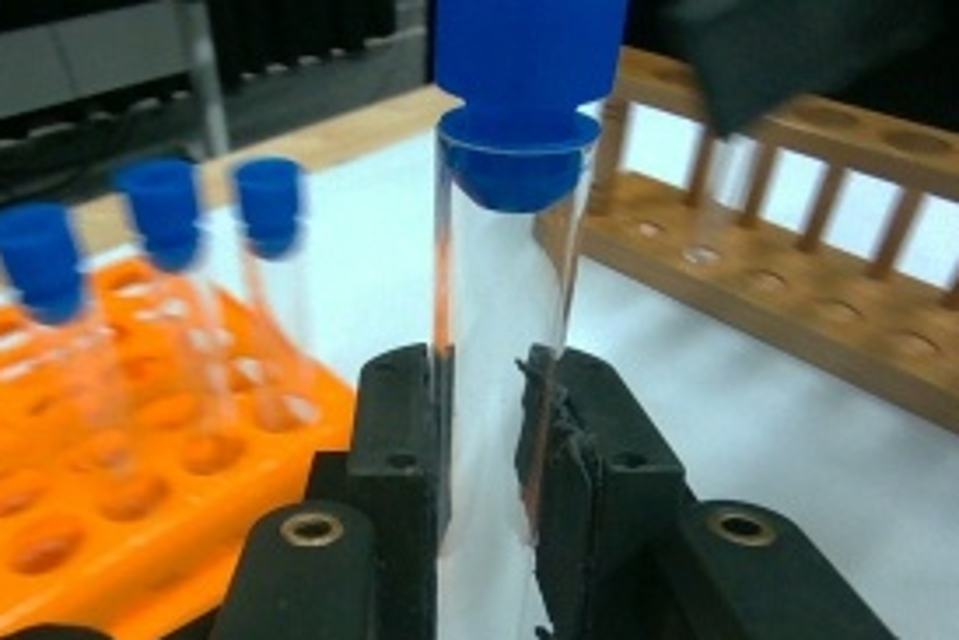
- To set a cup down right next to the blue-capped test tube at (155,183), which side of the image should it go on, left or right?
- Left.
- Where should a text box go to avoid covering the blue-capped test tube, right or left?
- Right.
